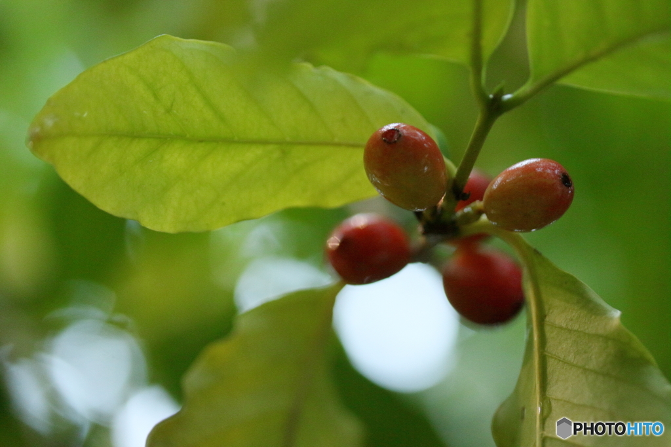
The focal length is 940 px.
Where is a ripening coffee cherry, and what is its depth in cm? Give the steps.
Location: (405, 167)
Edges: (376, 131), (436, 203)
Apparent size = √((436 - 376)² + (203 - 131)²) = 94 px
Real size ≈ 1.4 cm
Depth = focal length × real size / apparent size = 940 × 1.4 / 94 = 14.0 cm
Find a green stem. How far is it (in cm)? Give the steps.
Location: (472, 152)
Edges: (446, 210), (496, 97)
Apparent size = √((496 - 446)² + (210 - 97)²) = 124 px
Real size ≈ 2.0 cm
Depth = focal length × real size / apparent size = 940 × 2.0 / 124 = 15.2 cm
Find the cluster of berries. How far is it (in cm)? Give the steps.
Location: (426, 190)
Edges: (340, 224), (555, 220)
Apparent size = √((555 - 340)² + (224 - 220)²) = 215 px
Real size ≈ 3.4 cm
Depth = focal length × real size / apparent size = 940 × 3.4 / 215 = 14.9 cm
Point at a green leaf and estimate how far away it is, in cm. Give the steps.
Location: (210, 136)
Edges: (31, 136), (427, 129)
Apparent size = √((427 - 31)² + (136 - 129)²) = 396 px
Real size ≈ 6.5 cm
Depth = focal length × real size / apparent size = 940 × 6.5 / 396 = 15.4 cm
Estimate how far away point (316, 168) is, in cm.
16.2
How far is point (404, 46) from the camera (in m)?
0.157
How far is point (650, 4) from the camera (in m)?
0.150
